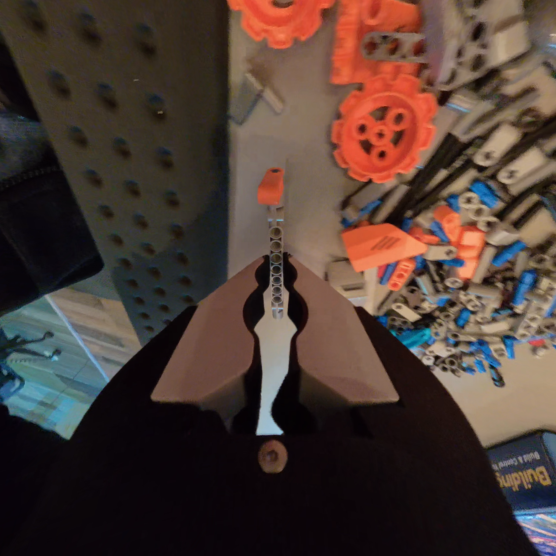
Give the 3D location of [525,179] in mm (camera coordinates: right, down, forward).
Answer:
(108, -43, 112)

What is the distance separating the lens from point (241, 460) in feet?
0.16

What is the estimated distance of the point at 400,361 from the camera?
0.07 m

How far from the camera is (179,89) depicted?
0.356 feet

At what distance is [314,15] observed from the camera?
9.1 cm

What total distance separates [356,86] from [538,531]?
0.43 metres

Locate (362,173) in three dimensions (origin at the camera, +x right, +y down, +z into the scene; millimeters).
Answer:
(39, -48, 119)

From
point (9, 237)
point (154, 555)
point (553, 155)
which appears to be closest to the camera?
point (154, 555)

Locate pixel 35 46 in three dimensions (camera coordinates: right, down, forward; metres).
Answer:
(-0.102, -0.097, 0.108)

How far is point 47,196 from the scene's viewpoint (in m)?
0.17

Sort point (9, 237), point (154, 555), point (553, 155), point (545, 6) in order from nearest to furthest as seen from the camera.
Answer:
1. point (154, 555)
2. point (545, 6)
3. point (553, 155)
4. point (9, 237)

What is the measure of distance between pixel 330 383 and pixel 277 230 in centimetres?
8.1

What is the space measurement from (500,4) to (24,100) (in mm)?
213

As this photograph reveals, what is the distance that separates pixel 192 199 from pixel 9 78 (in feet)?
0.35

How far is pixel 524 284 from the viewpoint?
0.458 ft

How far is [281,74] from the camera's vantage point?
11.2cm

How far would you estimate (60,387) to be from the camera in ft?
10.09

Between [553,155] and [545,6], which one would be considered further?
[553,155]

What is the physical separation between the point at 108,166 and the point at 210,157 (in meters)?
0.06

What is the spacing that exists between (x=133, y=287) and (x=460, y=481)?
22.4cm

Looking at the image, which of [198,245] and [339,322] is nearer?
[339,322]

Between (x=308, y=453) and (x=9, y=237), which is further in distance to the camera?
(x=9, y=237)

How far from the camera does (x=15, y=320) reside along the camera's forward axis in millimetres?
2173
